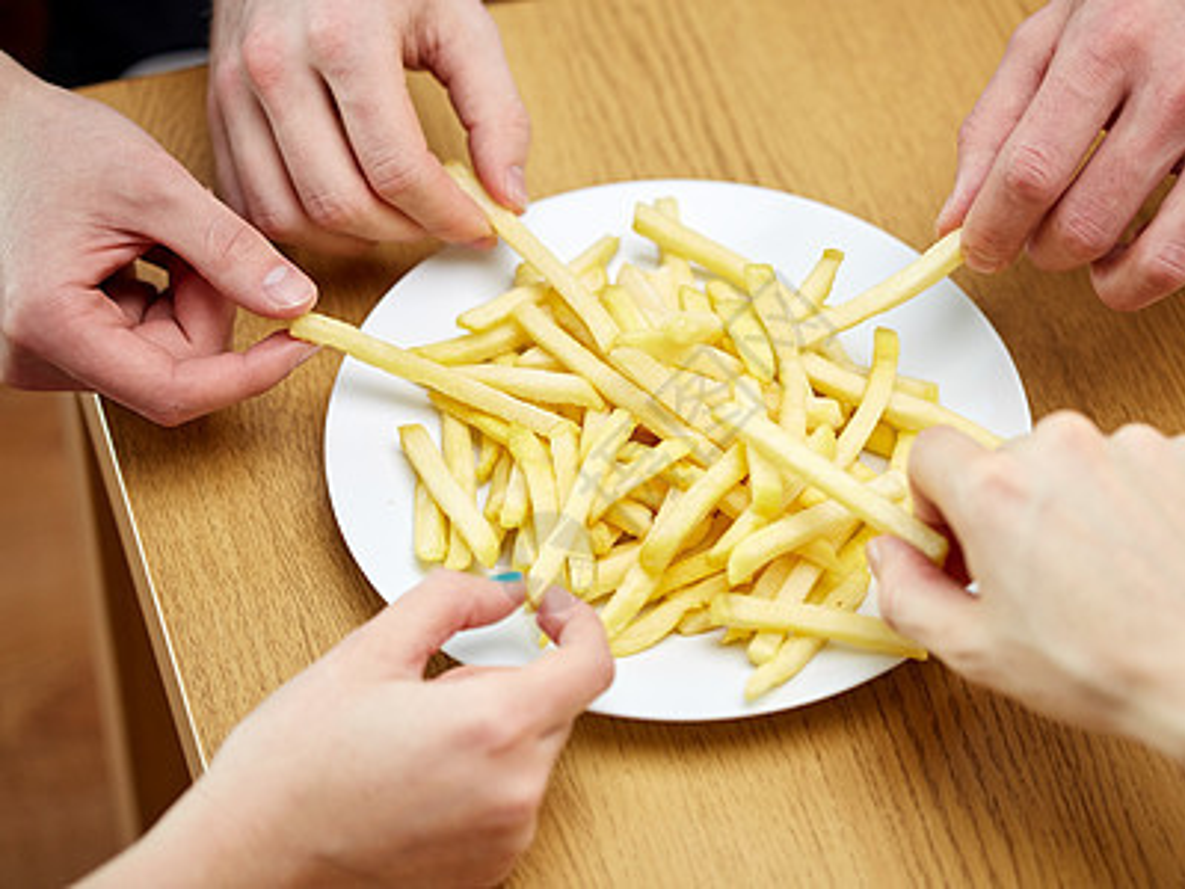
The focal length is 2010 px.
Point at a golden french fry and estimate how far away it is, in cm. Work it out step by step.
Position in the image: (422, 371)
Opposite edges: (294, 321), (561, 425)
Span in the image = sqrt((561 - 294)^2 + (425 - 321)^2) = 287 px
Physical span ≈ 10.2 cm
Distance from the camera = focal length * physical span / span in the image = 2010 * 10.2 / 287 = 71.4 cm
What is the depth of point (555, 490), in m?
0.70
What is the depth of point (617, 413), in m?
0.71
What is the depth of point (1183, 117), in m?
0.71
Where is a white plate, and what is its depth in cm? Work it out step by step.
Position in the image: (570, 229)
Opposite edges: (333, 502), (985, 318)
Span in the image = sqrt((985 - 333)^2 + (502 - 318)^2) = 677 px
Physical span ≈ 25.1 cm
Distance from the camera = focal length * physical span / span in the image = 2010 * 25.1 / 677 = 74.5 cm
